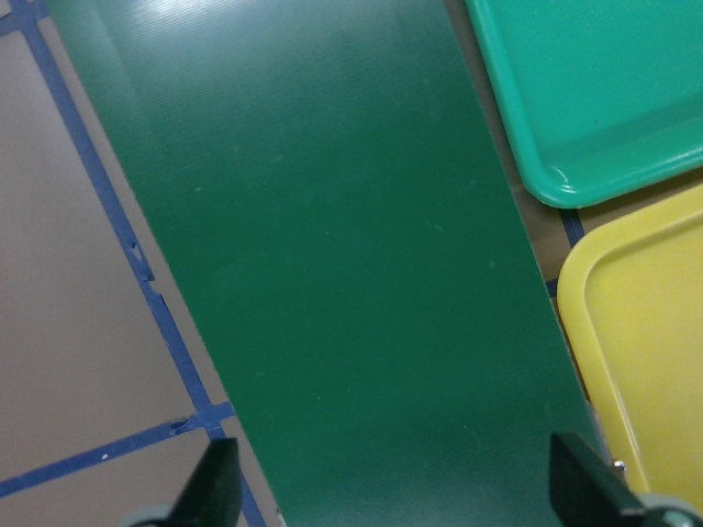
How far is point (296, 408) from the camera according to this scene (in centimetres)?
23.1

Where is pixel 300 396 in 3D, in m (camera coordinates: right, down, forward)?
(-0.024, 0.060, 0.230)

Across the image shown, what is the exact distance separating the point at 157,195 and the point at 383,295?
0.105 metres

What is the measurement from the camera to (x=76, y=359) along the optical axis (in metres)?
0.300

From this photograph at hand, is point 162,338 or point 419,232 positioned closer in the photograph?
point 419,232

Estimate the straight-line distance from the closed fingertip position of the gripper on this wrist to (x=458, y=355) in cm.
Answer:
7.8

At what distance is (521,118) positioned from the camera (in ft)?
0.845

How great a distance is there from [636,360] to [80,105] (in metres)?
0.348

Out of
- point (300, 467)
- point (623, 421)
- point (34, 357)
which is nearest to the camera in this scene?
point (300, 467)

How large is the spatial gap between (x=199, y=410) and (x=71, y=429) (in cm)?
7.9

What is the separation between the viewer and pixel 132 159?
213 millimetres

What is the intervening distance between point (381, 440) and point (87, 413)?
0.610 ft

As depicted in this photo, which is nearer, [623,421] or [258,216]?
[258,216]

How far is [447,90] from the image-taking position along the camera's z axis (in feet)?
0.693

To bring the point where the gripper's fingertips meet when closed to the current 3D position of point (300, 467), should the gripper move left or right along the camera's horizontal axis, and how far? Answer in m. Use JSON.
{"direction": "left", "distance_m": 0.036}

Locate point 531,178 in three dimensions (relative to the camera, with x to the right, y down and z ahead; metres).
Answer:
(0.090, -0.043, 0.260)

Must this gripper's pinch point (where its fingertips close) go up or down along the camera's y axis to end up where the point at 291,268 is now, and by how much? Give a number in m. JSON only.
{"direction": "up", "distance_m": 0.056}

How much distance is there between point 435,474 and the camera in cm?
23.6

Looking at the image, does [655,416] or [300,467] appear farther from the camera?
[655,416]

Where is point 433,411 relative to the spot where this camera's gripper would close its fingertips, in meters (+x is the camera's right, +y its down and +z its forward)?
(0.024, 0.009, 0.072)

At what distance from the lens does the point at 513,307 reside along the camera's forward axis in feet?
0.738

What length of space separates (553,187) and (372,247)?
107mm

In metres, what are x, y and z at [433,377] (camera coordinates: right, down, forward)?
(0.036, 0.051, 0.230)

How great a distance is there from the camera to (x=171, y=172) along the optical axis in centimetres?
21.5

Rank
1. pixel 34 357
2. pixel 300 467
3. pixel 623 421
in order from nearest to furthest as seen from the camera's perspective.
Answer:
pixel 300 467 < pixel 623 421 < pixel 34 357

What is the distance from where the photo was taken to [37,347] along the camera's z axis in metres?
0.299

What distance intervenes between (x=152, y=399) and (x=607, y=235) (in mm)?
270
